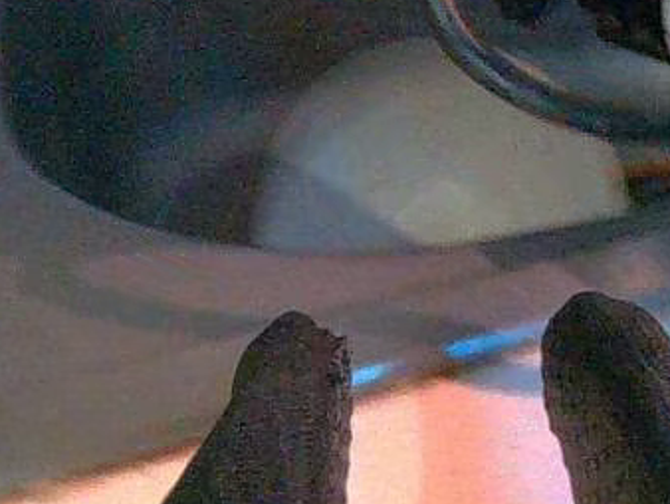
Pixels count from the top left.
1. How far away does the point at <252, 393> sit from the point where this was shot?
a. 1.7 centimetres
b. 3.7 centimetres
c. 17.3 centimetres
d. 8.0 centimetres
d.
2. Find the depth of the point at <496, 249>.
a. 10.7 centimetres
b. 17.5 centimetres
b.
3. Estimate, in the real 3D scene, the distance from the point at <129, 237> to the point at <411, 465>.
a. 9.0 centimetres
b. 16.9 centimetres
a.
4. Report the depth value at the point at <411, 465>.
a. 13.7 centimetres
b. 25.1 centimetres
a.
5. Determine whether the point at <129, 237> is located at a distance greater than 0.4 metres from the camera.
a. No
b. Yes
a.
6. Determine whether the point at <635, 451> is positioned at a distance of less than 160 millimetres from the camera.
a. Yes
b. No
a.
